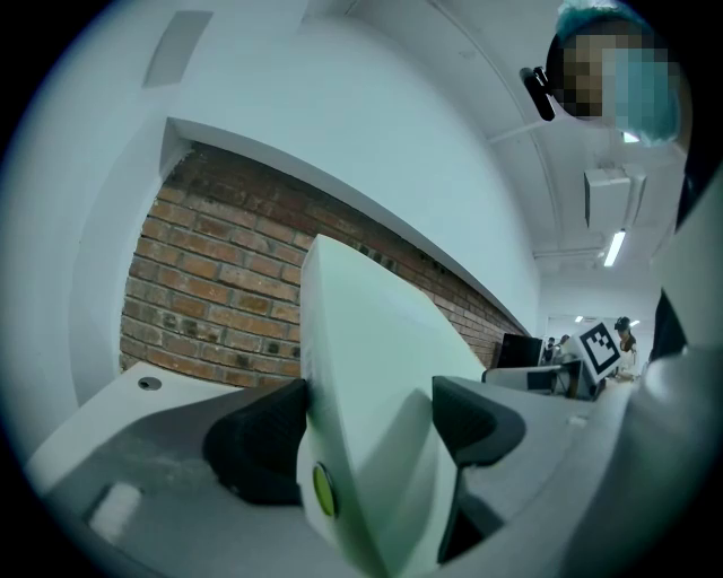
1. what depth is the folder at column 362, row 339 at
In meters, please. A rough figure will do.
0.12
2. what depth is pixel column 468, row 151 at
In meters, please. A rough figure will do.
0.85
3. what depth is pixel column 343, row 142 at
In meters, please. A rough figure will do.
0.42
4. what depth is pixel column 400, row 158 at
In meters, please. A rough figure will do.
0.53
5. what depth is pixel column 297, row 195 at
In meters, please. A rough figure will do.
0.50
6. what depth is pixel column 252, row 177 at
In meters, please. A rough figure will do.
0.42
